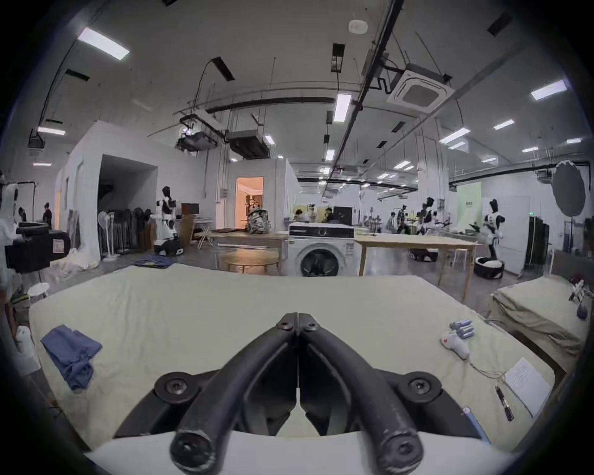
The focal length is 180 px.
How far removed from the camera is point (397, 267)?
10.666 feet

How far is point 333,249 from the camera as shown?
1.521 metres

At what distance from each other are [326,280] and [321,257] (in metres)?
0.573

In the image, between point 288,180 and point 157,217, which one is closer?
point 157,217

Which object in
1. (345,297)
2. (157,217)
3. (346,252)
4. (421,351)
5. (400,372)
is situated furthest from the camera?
(157,217)

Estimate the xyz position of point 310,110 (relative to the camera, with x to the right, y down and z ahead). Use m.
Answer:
(0.531, -5.100, 5.868)

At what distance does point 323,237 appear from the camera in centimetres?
150.9

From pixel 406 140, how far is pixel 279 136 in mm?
6110

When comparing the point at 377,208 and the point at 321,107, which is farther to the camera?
the point at 377,208

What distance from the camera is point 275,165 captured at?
20.809 feet

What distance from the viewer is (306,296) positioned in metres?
0.794

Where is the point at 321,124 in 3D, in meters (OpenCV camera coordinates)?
(1.118, -5.195, 6.964)

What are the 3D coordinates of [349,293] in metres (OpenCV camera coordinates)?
(0.259, 0.275, 0.816)

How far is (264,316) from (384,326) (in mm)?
437

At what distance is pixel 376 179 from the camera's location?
7.705 m

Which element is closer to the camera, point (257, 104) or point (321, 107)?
point (257, 104)

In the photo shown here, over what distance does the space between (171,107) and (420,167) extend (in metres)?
10.012

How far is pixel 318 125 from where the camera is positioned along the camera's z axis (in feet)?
23.158

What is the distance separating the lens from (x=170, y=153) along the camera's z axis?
413.5cm

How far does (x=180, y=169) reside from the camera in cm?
473.1

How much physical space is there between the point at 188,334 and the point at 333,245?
1291mm

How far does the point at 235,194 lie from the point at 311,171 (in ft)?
13.089

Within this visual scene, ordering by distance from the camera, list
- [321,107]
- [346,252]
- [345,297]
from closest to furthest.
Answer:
[345,297], [346,252], [321,107]
